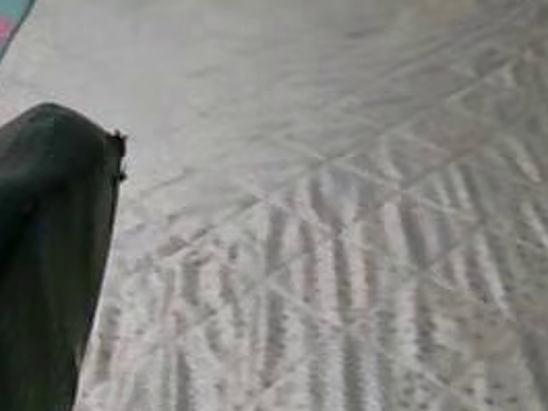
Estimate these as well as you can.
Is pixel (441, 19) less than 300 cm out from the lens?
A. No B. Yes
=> B. Yes
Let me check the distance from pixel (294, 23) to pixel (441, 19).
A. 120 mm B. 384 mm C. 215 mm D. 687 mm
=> C. 215 mm
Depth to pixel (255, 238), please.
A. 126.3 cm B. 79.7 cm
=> B. 79.7 cm
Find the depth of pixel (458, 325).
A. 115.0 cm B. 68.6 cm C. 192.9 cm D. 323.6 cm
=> B. 68.6 cm
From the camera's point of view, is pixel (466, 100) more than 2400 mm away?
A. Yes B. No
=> B. No
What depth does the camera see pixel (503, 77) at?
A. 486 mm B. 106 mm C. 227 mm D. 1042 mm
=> D. 1042 mm
